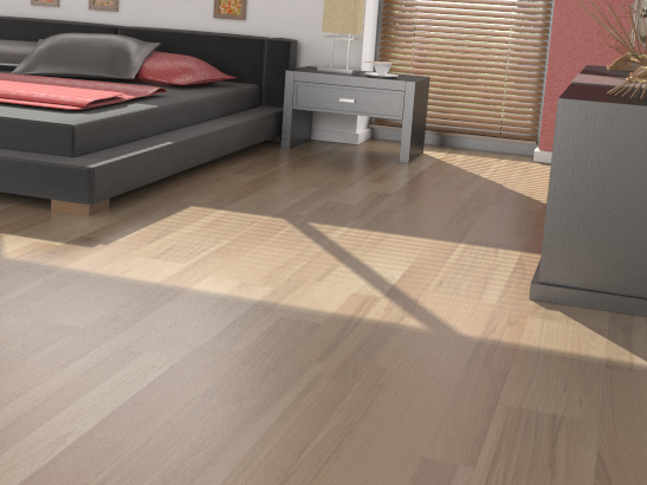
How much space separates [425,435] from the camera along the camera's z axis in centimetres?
220

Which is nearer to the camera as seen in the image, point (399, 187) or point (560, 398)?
point (560, 398)

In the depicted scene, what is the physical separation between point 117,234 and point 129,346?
43.0 inches

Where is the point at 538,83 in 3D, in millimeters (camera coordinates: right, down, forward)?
(1195, -888, 5889)

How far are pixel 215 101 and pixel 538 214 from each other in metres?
1.74

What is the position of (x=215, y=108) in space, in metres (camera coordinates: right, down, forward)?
(-0.54, -0.68, 5.24)

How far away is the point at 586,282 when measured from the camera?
318 centimetres

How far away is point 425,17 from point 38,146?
110 inches

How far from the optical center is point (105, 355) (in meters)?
2.48

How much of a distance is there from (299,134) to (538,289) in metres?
2.78

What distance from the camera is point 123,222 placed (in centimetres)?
375

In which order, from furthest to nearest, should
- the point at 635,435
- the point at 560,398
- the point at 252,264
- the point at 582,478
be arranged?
the point at 252,264 > the point at 560,398 > the point at 635,435 > the point at 582,478

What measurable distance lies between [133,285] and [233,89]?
8.70 feet

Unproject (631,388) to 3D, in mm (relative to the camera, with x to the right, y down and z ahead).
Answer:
(719, 339, 2559)

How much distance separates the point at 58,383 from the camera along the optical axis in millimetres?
2291

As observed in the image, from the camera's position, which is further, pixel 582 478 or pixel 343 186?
pixel 343 186

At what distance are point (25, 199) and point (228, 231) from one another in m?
0.86

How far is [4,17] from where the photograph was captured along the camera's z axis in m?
6.27

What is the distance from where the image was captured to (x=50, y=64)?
547 cm

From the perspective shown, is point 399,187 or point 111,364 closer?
point 111,364

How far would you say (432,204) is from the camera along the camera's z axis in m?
4.49

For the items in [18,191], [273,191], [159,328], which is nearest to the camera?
[159,328]

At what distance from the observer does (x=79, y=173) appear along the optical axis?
3.75 meters
